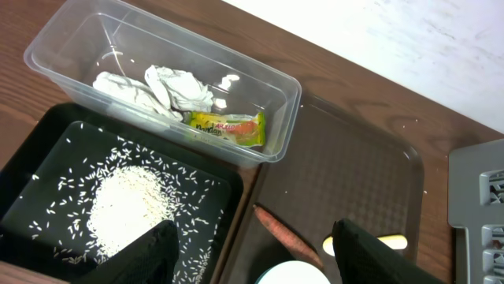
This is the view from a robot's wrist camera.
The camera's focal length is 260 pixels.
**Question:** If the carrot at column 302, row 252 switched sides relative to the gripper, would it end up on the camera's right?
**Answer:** No

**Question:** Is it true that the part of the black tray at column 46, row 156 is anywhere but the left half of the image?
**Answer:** No

